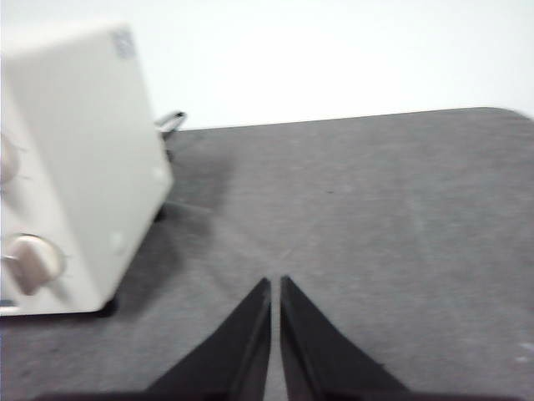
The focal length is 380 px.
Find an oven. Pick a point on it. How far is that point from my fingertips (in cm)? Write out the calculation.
Where the fingertips would meet: pixel (276, 289), depth ≈ 12.3 cm
Oven: pixel (75, 168), depth ≈ 23.8 cm
Forward = object depth - fingertip depth = 23.8 - 12.3 = 11.5 cm
Right of the fingertips ≈ -12.6 cm
Down from the fingertips ≈ -4.9 cm
Distance = sqrt(forward^2 + right^2 + down^2) = sqrt(11.5^2 + (-12.6)^2 + (-4.9)^2) = 17.7 cm
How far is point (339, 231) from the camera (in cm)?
37.9
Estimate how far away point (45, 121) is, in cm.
21.1
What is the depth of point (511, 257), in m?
0.326
